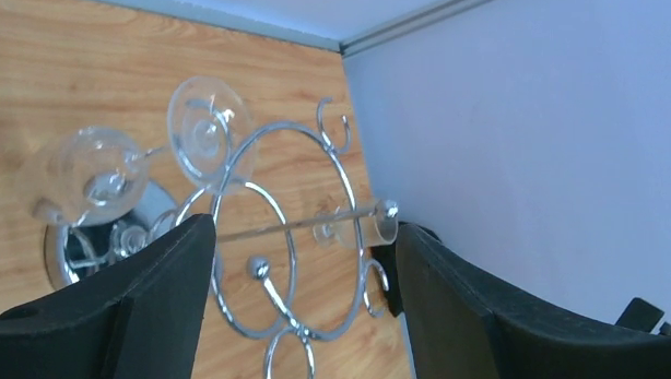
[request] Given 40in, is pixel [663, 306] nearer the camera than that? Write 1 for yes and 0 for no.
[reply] 1
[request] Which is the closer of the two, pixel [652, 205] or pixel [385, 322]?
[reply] pixel [652, 205]
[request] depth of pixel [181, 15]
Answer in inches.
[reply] 23.2
